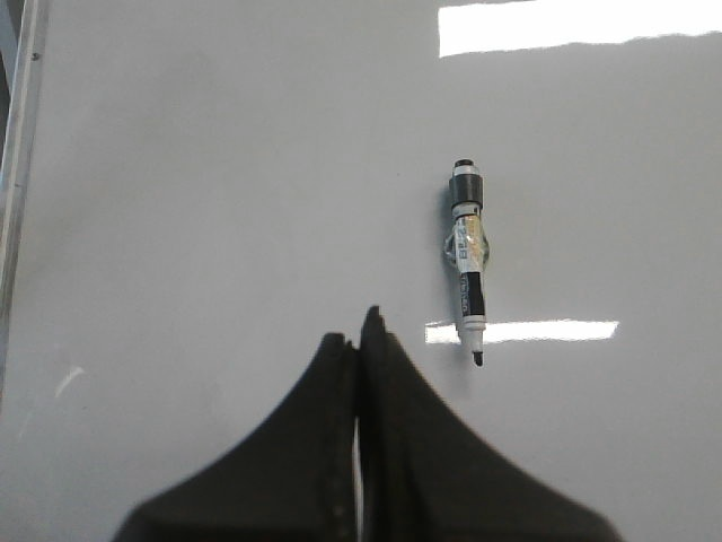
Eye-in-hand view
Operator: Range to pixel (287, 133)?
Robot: 0.418 meters
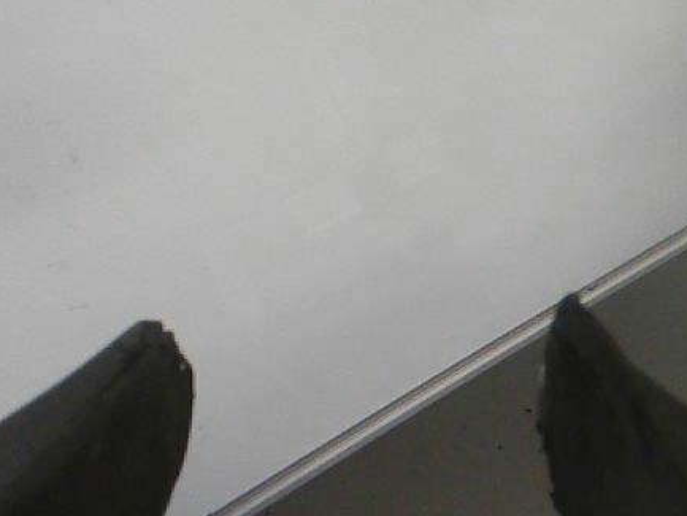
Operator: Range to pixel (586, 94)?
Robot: 0.419 meters
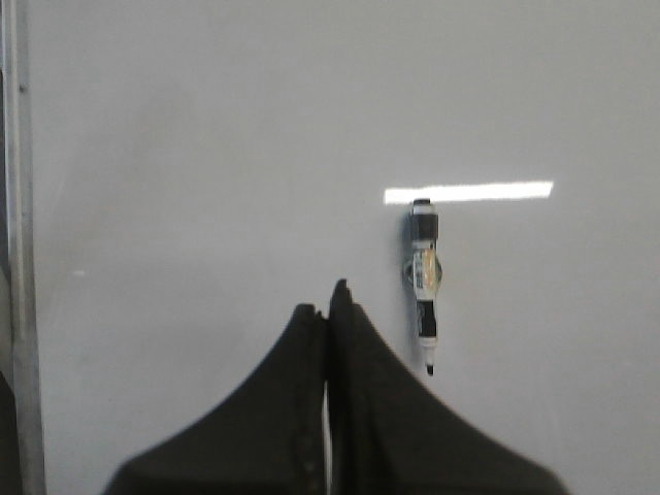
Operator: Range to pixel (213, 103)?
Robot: 0.422 meters
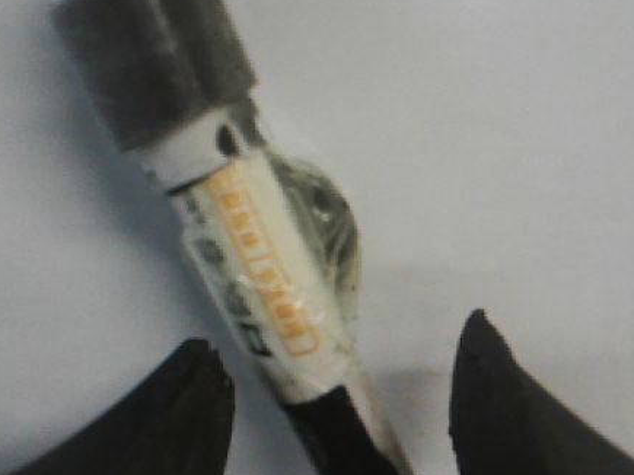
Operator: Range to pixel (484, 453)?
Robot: 0.107 meters
